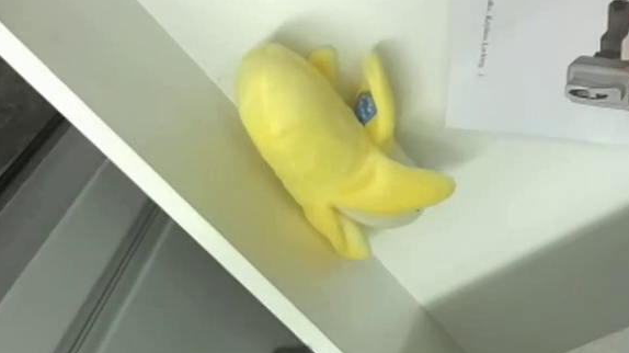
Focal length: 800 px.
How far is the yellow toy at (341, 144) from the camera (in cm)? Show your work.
Physical size: about 10.5 cm
Edge pixels: (284, 47), (385, 217)
Size in the image = sqrt((385 - 284)^2 + (217 - 47)^2) = 198 px
Depth = focal length * physical size / size in the image = 800 * 10.5 / 198 = 42.4 cm
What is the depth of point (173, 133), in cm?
41.0
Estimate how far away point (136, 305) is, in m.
0.519
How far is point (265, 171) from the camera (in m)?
0.464
